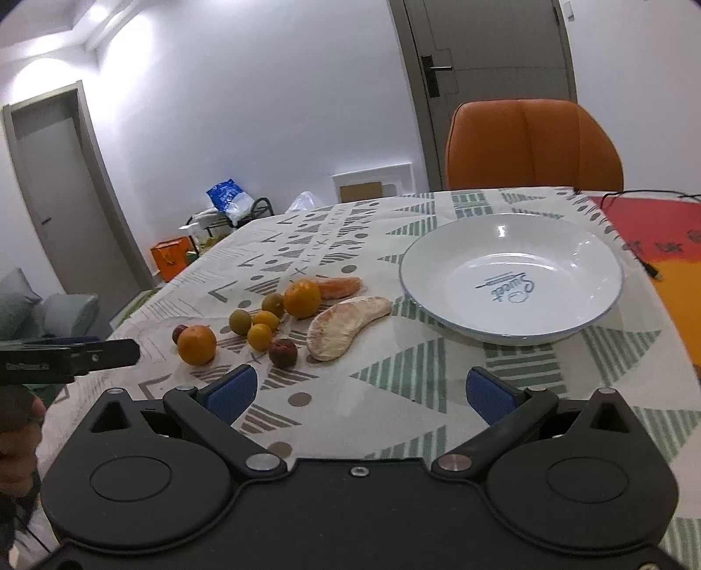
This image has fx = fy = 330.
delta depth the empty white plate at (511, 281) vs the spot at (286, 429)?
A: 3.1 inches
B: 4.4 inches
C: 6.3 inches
A
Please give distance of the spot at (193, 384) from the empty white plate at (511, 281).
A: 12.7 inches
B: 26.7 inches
A
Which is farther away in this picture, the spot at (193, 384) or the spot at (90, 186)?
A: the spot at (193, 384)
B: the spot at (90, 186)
B
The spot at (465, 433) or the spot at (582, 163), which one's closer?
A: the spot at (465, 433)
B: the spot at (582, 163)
A
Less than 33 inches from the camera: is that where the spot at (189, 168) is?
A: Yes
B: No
B
